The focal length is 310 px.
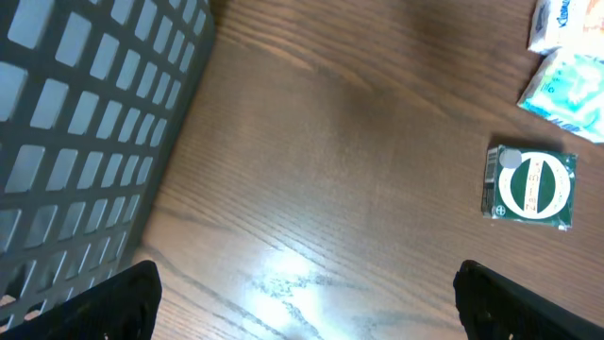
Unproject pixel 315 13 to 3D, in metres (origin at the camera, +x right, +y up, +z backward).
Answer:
(0.012, 0.161, -0.314)

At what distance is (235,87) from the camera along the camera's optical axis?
32.1 centimetres

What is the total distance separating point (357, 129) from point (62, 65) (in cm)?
22.9

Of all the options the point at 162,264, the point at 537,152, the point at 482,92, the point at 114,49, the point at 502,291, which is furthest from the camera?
the point at 162,264

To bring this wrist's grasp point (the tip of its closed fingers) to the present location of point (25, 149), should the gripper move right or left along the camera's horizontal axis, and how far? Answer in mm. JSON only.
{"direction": "left", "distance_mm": 138}

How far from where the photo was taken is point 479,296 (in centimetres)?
8.3

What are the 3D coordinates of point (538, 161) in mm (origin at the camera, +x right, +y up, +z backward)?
(197, 8, -255)

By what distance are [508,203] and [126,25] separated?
31.4 centimetres

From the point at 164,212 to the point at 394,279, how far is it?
0.798 feet

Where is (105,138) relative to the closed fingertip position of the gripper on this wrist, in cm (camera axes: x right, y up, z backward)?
(-13.3, 5.6, -10.9)

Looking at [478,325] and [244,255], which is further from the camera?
[244,255]

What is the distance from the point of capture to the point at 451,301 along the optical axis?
0.282 meters

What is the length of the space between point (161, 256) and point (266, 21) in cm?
27.1

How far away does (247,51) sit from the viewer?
321 mm

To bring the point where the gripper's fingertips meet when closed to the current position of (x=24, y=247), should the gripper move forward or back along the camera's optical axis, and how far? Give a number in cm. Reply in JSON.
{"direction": "forward", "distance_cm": 7.5}

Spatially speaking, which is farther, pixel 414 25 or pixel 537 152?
pixel 414 25

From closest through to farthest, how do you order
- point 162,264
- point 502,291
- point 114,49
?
point 502,291 < point 114,49 < point 162,264

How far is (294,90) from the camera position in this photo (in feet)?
1.023

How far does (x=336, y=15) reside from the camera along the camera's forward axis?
0.311 metres

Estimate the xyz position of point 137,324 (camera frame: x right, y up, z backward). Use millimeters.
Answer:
(-46, -42, -84)

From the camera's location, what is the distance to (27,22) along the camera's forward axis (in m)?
0.134

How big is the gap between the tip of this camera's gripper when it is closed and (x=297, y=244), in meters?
0.212

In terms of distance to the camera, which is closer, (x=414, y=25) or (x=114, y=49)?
(x=114, y=49)

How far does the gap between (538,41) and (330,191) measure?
0.747 ft

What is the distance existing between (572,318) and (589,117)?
27.2 cm

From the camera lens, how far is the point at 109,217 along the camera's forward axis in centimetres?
24.5

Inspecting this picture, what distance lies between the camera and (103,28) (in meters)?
0.172
